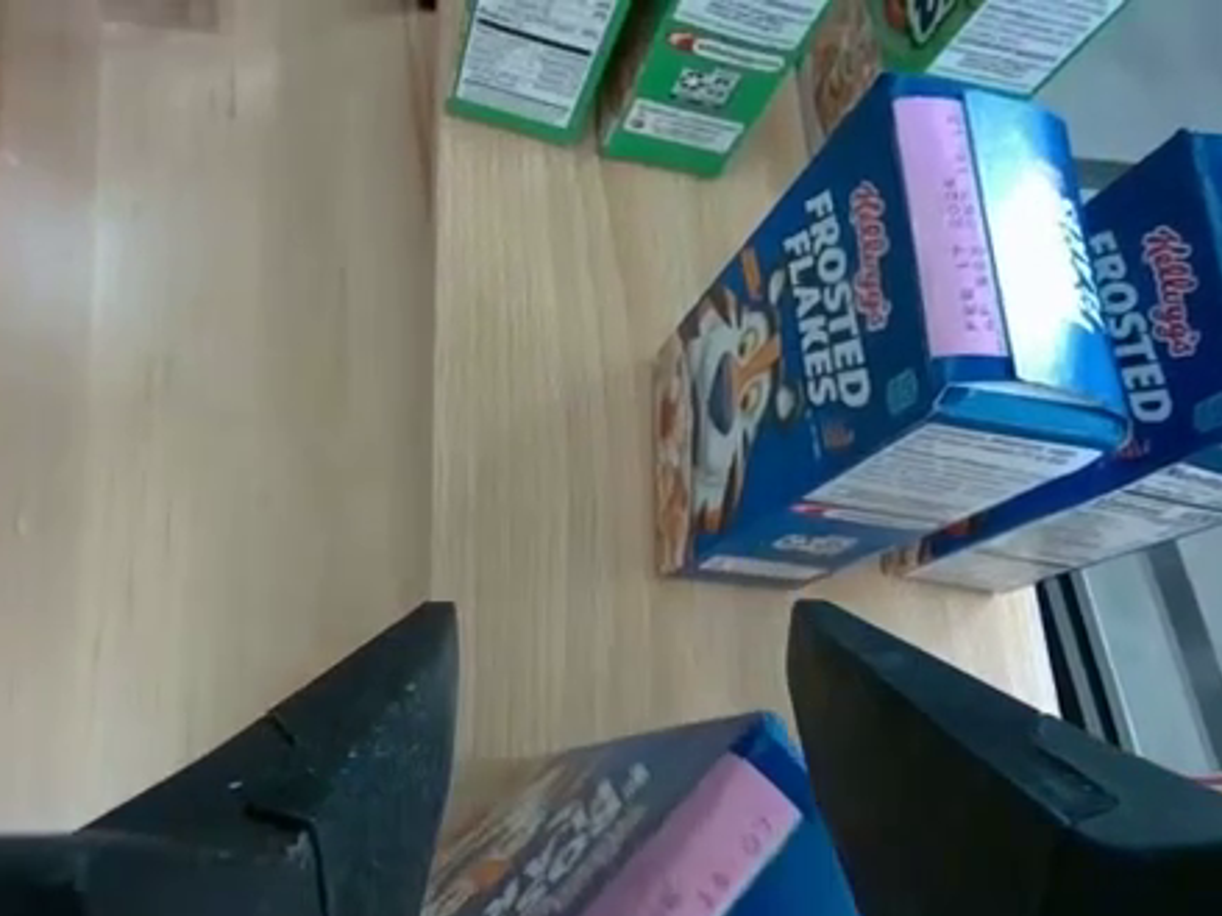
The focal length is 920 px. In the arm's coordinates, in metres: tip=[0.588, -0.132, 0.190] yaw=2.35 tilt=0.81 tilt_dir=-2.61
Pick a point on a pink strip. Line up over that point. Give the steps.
Pink strip: at (655, 914)
Where the gripper would land: (465, 780)
Error right in the picture ≈ 0.004 m
Error up in the picture ≈ -0.029 m
Picture right, in the arm's axes = (cos(yaw), sin(yaw)) = (cos(2.35), sin(2.35)) = (-0.703, 0.711)
Picture up, in the arm's axes = (-sin(yaw), cos(yaw)) = (-0.711, -0.703)
Move = error right * picture right + error up * picture up = 0.004 * (-0.703, 0.711) + (-0.029) * (-0.711, -0.703) = (0.018, 0.023) m
Goal = tip + move = (0.588, -0.132) + (0.018, 0.023) = (0.606, -0.109) m
Distance to move = sqrt(0.018^2 + 0.023^2) = 0.029 m
Lined up before moving (within 0.02 m)? 0.029 >= 0.02, so no
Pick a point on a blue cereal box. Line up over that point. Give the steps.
Blue cereal box: at (883, 374)
Where the gripper would land: (465, 780)
Error right in the picture ≈ 0.054 m
Error up in the picture ≈ 0.059 m
Picture right, in the arm's axes = (cos(yaw), sin(yaw)) = (cos(2.35), sin(2.35)) = (-0.703, 0.711)
Picture up, in the arm's axes = (-sin(yaw), cos(yaw)) = (-0.711, -0.703)
Move = error right * picture right + error up * picture up = 0.054 * (-0.703, 0.711) + 0.059 * (-0.711, -0.703) = (-0.080, -0.003) m
Goal = tip + move = (0.588, -0.132) + (-0.080, -0.003) = (0.508, -0.135) m
Distance to move = sqrt((-0.080)^2 + (-0.003)^2) = 0.080 m
Lined up before moving (within 0.02 m)? 0.080 >= 0.02, so no
